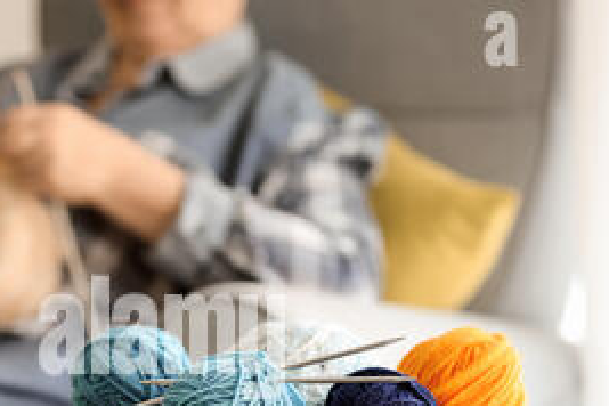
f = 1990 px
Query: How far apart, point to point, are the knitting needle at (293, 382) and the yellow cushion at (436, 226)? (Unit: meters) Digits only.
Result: 0.9
